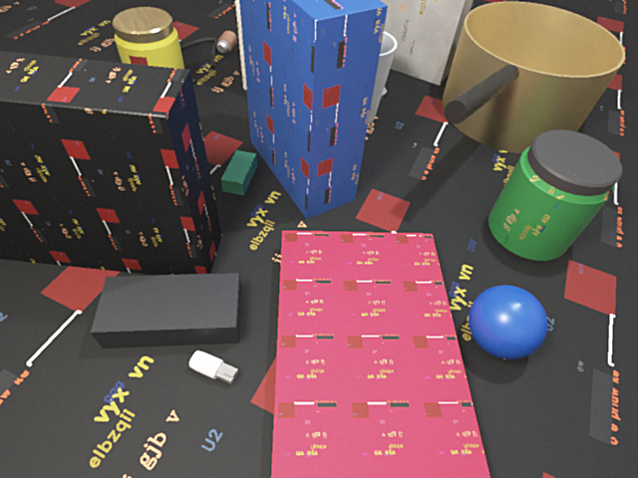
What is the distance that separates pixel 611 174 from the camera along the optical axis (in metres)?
0.389

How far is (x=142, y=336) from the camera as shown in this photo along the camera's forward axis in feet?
1.194

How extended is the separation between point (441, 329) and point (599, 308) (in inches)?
7.20

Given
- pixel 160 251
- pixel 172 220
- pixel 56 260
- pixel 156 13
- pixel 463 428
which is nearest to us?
pixel 463 428

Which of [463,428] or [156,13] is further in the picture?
[156,13]

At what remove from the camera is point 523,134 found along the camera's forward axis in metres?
0.558

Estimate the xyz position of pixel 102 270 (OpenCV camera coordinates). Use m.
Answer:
(-0.216, 0.031, 0.429)

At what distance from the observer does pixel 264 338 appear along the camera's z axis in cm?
39.3

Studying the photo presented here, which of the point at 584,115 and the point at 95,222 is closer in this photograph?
the point at 95,222

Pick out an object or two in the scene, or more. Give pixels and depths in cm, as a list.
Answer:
- plug (212, 366): 35.8 cm
- pot (529, 90): 51.2 cm
- box (168, 311): 36.8 cm

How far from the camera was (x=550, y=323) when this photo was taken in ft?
1.373

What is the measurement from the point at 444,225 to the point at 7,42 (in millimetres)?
736

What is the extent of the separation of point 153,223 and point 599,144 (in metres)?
0.422

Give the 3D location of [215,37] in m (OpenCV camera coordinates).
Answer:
(-0.177, -0.345, 0.736)

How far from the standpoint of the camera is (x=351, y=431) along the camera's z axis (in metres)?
0.321

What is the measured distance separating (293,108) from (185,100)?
12.2 cm

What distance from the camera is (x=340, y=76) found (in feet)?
1.194

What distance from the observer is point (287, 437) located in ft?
1.036
